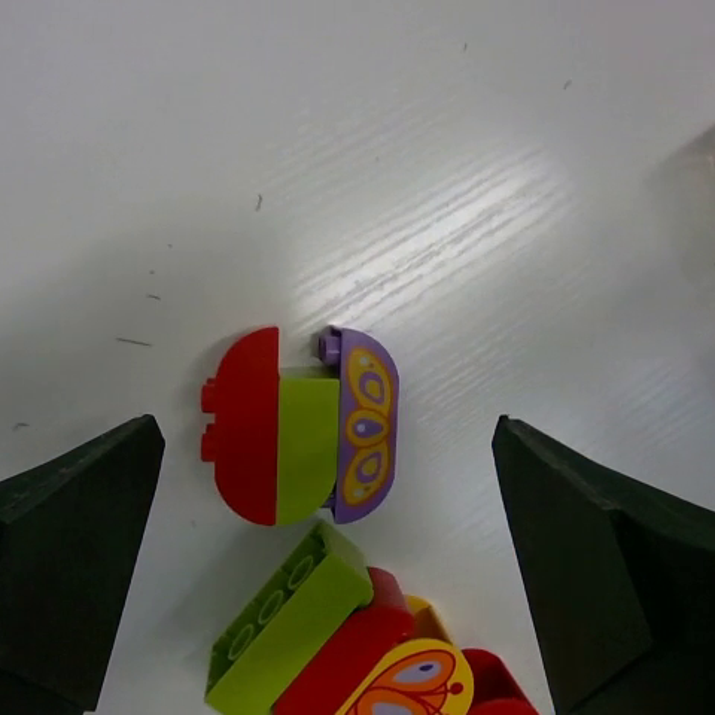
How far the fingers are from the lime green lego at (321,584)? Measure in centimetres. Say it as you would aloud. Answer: Seven centimetres.
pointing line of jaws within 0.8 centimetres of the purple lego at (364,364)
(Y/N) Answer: N.
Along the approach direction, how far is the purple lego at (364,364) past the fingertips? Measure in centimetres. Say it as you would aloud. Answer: Four centimetres.
